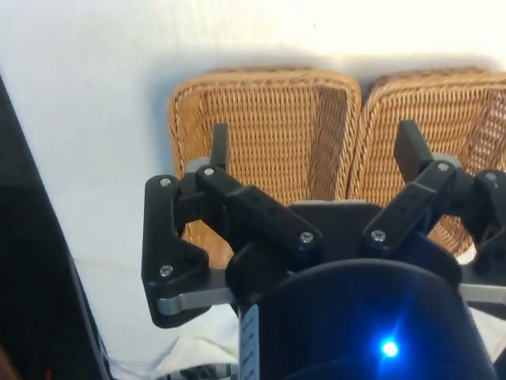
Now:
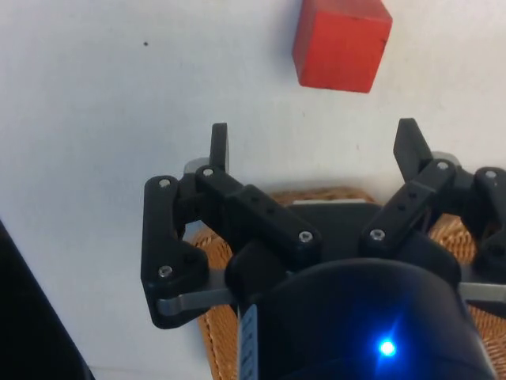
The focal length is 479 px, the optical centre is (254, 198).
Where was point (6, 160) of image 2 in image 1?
[16, 17]
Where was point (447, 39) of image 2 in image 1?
out of view
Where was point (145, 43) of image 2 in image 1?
out of view
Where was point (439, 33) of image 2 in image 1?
out of view
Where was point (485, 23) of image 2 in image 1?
out of view
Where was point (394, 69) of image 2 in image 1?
out of view
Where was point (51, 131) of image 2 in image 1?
out of view
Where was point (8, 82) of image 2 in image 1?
out of view
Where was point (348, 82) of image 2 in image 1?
out of view
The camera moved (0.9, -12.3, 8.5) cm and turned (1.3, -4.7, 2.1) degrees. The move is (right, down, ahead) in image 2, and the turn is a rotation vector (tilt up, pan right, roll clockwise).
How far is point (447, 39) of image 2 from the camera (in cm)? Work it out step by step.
Same point in image 1: out of view, so can't triangulate
Depth by eye ≈ 34.7 cm
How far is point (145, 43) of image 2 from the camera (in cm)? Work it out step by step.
Same point in image 1: out of view, so can't triangulate
Depth by eye ≈ 34.1 cm
